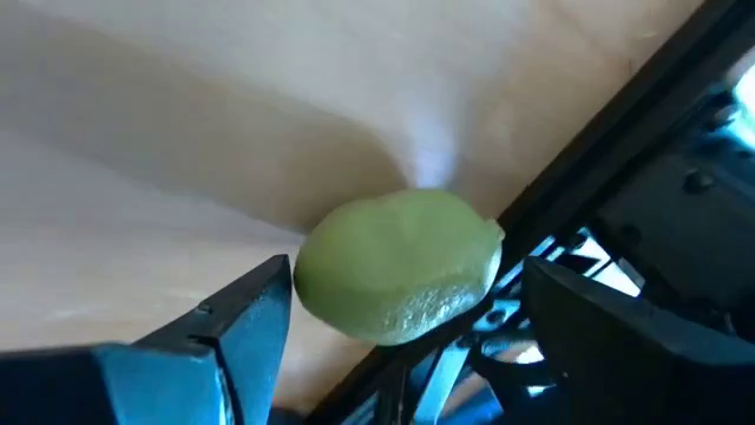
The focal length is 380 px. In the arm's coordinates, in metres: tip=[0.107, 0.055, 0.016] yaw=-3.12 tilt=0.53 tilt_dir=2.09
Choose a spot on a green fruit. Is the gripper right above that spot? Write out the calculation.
Green fruit: at (399, 265)
Where the gripper would land: (415, 278)
Error right in the image: about -0.004 m
Error up in the image: about 0.004 m
Image right, in the arm's axes = (cos(yaw), sin(yaw)) = (cos(-3.12), sin(-3.12)) = (-1.000, -0.022)
Image up, in the arm's axes = (-sin(yaw), cos(yaw)) = (0.022, -1.000)
Move = error right * image right + error up * image up = -0.004 * (-1.000, -0.022) + 0.004 * (0.022, -1.000) = (0.004, -0.004) m
Goal = tip + move = (0.107, 0.055) + (0.004, -0.004) = (0.111, 0.051) m
Length of the move = sqrt(0.004^2 + (-0.004)^2) = 0.006 m
Lined up (within 0.02 m)? 0.006 < 0.02, so yes
